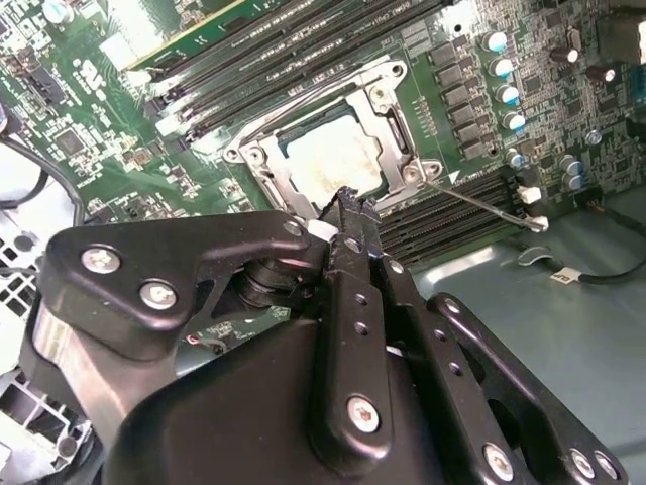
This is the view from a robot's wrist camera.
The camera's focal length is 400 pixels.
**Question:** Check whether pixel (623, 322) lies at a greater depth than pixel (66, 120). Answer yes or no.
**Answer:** no

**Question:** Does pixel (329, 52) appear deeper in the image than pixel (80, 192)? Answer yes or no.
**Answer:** no

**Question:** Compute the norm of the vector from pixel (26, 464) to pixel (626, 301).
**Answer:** 323mm

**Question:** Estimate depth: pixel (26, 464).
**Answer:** 224mm

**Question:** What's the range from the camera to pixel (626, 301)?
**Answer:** 180mm

